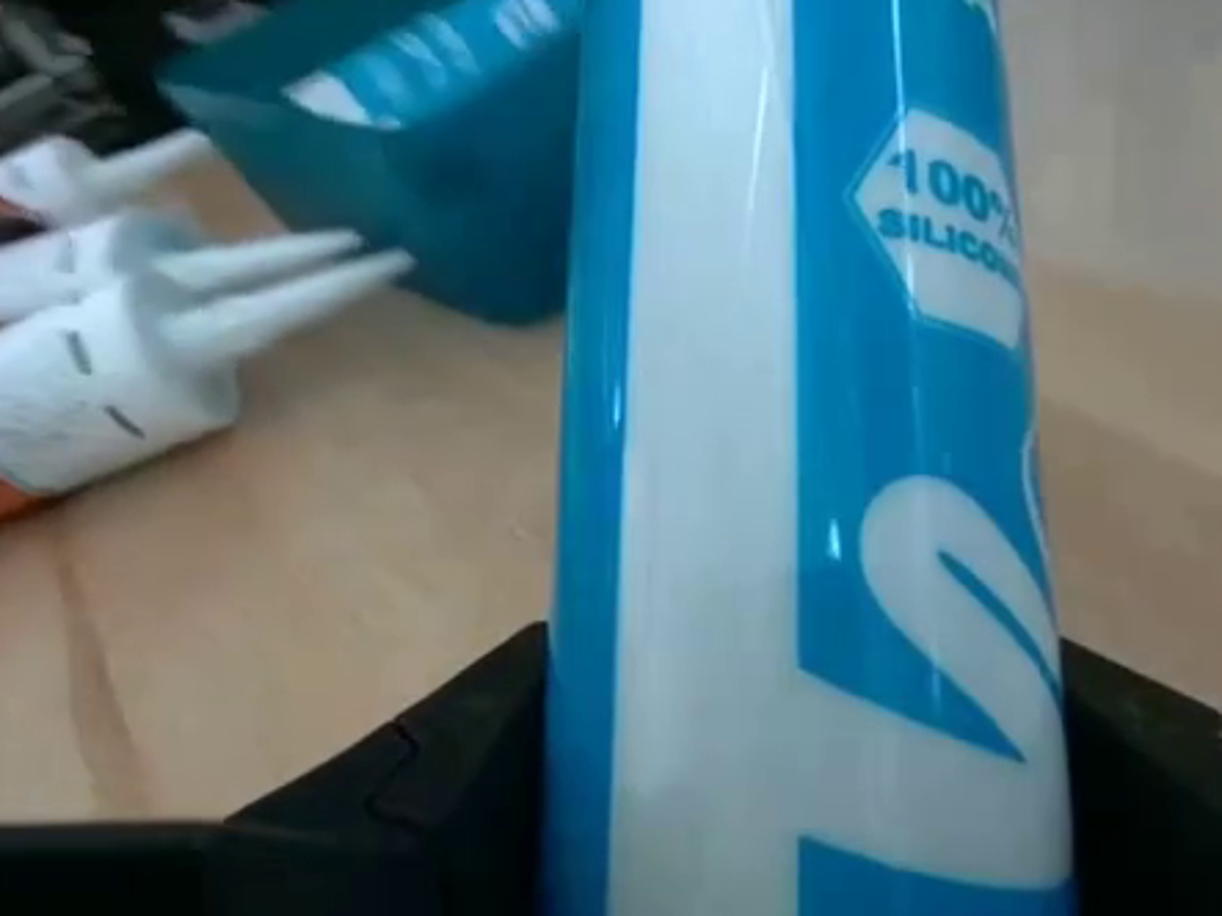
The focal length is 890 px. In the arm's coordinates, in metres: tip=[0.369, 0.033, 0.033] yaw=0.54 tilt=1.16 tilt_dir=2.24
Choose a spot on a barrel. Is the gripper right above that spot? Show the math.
Barrel: at (801, 624)
Going straight down, the gripper lands at: (777, 642)
Offset right in the image: about 0.007 m
Offset up in the image: about -0.023 m, ignoring height (the point only appears above the landing spot because of the viewpoint)
Image right, in the arm's axes = (cos(yaw), sin(yaw)) = (cos(0.54), sin(0.54)) = (0.858, 0.514)
Image up, in the arm's axes = (-sin(yaw), cos(yaw)) = (-0.514, 0.858)
Move = offset right * image right + offset up * image up = 0.007 * (0.858, 0.514) + (-0.023) * (-0.514, 0.858) = (0.018, -0.016) m
Target = tip + move = (0.369, 0.033) + (0.018, -0.016) = (0.387, 0.017) m
Length of the move = sqrt(0.018^2 + (-0.016)^2) = 0.024 m
Lined up (within 0.02 m)? 0.024 >= 0.02, so no
